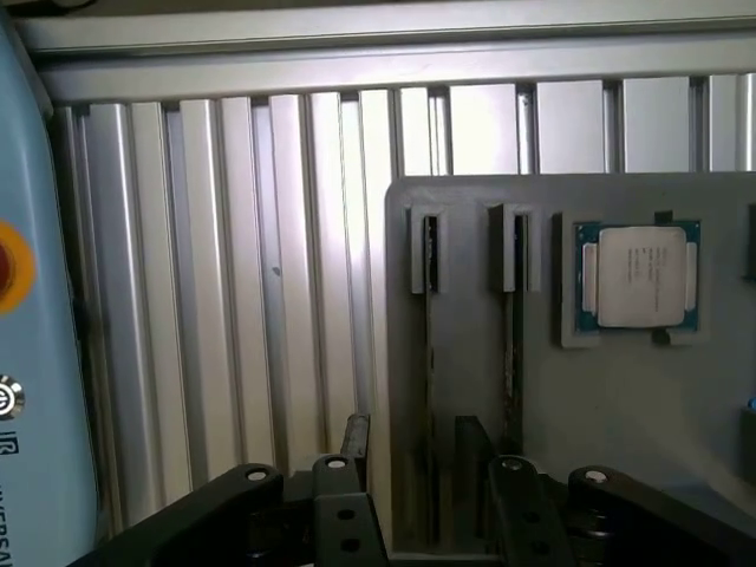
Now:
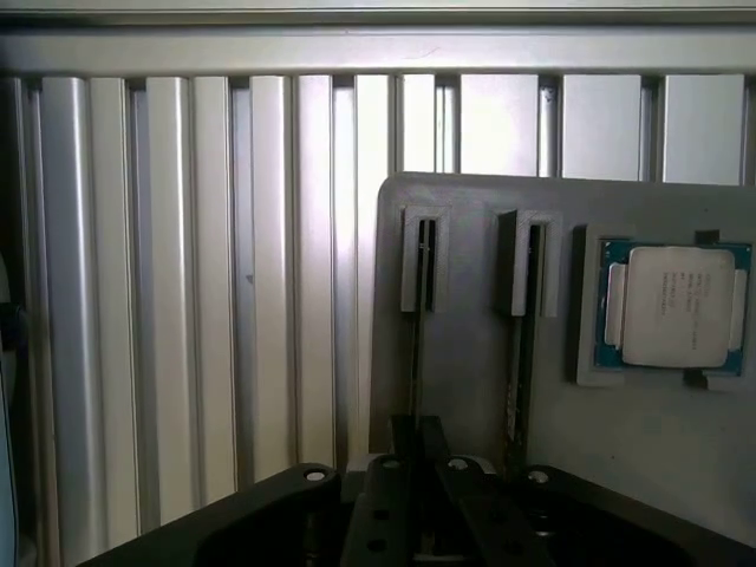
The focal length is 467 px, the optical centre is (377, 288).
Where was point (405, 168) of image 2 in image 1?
[406, 170]
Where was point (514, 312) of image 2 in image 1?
[506, 288]
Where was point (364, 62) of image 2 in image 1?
[366, 79]
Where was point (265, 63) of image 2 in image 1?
[280, 83]
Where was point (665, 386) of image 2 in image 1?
[635, 345]
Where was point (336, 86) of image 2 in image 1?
[343, 101]
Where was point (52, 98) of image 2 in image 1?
[99, 123]
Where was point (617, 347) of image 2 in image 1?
[593, 314]
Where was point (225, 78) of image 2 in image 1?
[247, 98]
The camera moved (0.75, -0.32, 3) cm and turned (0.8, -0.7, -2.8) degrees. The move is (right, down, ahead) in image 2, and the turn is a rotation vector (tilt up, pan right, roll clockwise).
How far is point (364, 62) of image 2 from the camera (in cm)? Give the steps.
In image 1: (366, 79)
Lens distortion: small
Corrected for the turn = (366, 79) rotated by (-0.8, 0.7, 2.8) degrees = (382, 87)
Parallax in y = 87 - 62 = 25 px
Pixels from centre = 87 - 288 = -201 px
Depth = (focal length * move down - pixels from centre * move ahead) / parallax = (467 * (-0.32) - (-201) * 3) / 25 = (-149.44 - (-603)) / 25 = 453.56 / 25 = 18.1 cm
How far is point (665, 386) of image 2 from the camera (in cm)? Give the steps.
In image 1: (635, 345)
Lens distortion: small
Corrected for the turn = (635, 345) rotated by (-0.8, 0.7, 2.8) degrees = (640, 365)
Parallax in x = 640 - 665 = -25 px
Pixels from centre = 640 - 377 = 263 px
Depth = (focal length * move right - pixels from centre * move ahead) / parallax = (467 * 0.75 - 263 * 3) / (-25) = (350.25 - 789) / (-25) = -438.75 / (-25) = 17.6 cm
